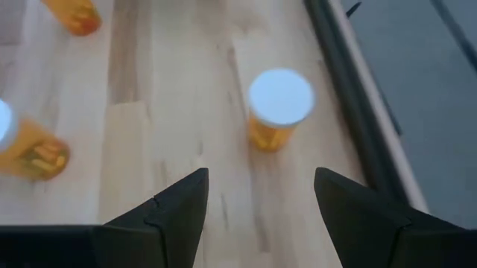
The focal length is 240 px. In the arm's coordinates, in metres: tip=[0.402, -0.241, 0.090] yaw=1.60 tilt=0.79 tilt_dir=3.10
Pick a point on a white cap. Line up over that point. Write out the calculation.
White cap: pixel (280, 91)
Spot straight below the gripper: (244, 207)
Offset right in the picture ≈ 0.019 m
Offset up in the picture ≈ 0.067 m
Picture right, in the arm's axes = (cos(yaw), sin(yaw)) = (cos(1.60), sin(1.60)) = (-0.029, 1.000)
Picture up, in the arm's axes = (-sin(yaw), cos(yaw)) = (-1.000, -0.029)
Move = offset right × picture right + offset up × picture up = 0.019 × (-0.029, 1.000) + 0.067 × (-1.000, -0.029) = (-0.068, 0.017) m
Goal = tip + move = (0.402, -0.241) + (-0.068, 0.017) = (0.334, -0.224) m
Length of the move = √((-0.068)² + 0.017²) = 0.070 m
Lined up to begin with (within 0.02 m)? 0.070 ≥ 0.02, so no
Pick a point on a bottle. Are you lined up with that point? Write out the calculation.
Bottle: pixel (33, 151)
Spot straight below the gripper: (244, 207)
Offset right in the picture ≈ -0.157 m
Offset up in the picture ≈ 0.032 m
Picture right, in the arm's axes = (cos(yaw), sin(yaw)) = (cos(1.60), sin(1.60)) = (-0.029, 1.000)
Picture up, in the arm's axes = (-sin(yaw), cos(yaw)) = (-1.000, -0.029)
Move = offset right × picture right + offset up × picture up = -0.157 × (-0.029, 1.000) + 0.032 × (-1.000, -0.029) = (-0.027, -0.158) m
Goal = tip + move = (0.402, -0.241) + (-0.027, -0.158) = (0.375, -0.399) m
Length of the move = √((-0.027)² + (-0.158)²) = 0.160 m
Lined up (within 0.02 m)? 0.160 ≥ 0.02, so no
